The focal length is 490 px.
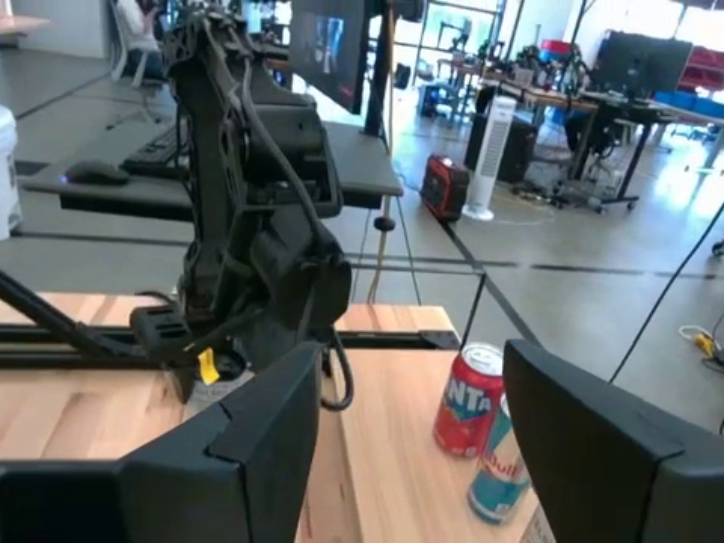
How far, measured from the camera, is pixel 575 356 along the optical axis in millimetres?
2368

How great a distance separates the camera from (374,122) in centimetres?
143.3

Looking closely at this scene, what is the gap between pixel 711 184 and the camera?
5123mm

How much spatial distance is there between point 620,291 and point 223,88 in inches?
126.12

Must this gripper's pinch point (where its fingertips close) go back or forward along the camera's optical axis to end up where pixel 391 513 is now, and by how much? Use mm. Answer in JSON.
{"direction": "forward", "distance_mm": 367}

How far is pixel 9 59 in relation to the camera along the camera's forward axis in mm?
5369

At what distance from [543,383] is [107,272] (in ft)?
8.647

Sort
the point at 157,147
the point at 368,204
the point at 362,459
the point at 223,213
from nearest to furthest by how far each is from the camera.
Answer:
the point at 362,459
the point at 223,213
the point at 368,204
the point at 157,147

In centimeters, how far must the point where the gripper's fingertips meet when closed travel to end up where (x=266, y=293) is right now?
30.8

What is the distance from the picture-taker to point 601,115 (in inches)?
174.08

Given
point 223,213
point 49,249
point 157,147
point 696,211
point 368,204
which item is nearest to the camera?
point 223,213

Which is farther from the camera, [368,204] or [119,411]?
[368,204]

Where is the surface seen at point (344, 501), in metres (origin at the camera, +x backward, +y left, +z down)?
(-0.532, 0.019, 0.251)

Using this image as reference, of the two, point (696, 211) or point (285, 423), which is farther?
point (696, 211)

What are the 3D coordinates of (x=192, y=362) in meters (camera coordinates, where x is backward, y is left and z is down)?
(-0.405, 0.140, 0.075)

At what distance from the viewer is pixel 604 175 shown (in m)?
4.927

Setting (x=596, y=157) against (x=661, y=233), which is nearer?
(x=661, y=233)

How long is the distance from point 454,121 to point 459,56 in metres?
0.748

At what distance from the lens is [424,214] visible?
12.323 ft

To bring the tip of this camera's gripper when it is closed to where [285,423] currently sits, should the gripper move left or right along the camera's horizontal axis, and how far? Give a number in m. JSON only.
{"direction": "left", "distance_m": 0.025}

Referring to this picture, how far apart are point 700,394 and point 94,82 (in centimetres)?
600.1

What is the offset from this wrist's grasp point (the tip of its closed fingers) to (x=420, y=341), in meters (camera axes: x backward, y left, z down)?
(-0.679, -0.081, 0.094)

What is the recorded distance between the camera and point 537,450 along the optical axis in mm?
88

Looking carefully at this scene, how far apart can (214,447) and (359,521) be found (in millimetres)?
460

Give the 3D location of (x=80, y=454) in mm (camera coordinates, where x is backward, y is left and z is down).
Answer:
(-537, 308, 201)

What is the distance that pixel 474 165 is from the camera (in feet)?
13.328

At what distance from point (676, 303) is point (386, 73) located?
8.907ft
